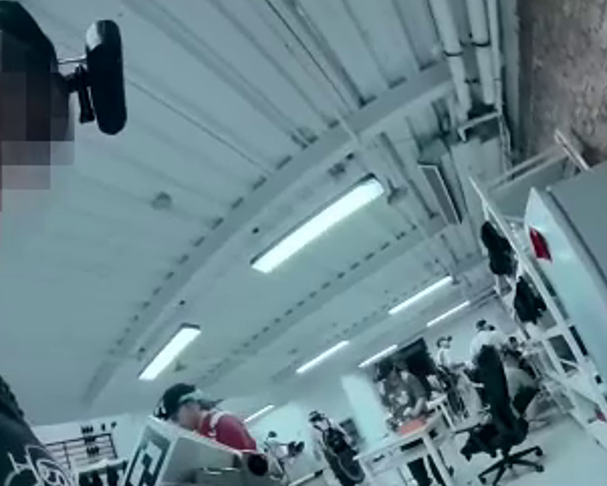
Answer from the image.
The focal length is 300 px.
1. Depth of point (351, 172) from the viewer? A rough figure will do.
287 centimetres.
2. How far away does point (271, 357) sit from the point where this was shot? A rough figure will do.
About 466 centimetres from the camera.
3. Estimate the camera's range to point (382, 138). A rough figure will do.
I'd say 263 centimetres.
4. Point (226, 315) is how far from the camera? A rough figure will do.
407 centimetres from the camera.
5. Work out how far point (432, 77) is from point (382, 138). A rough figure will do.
approx 66 centimetres
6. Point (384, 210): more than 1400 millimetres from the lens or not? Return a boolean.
True
